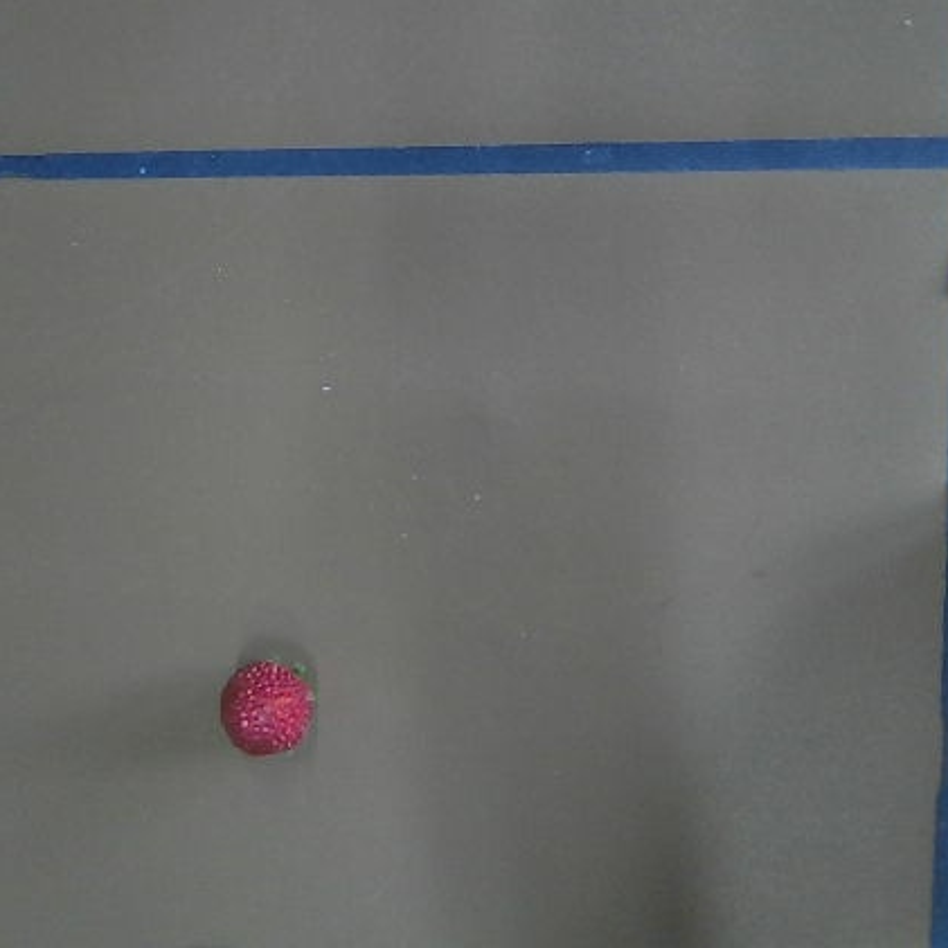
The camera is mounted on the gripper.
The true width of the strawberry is three centimetres.
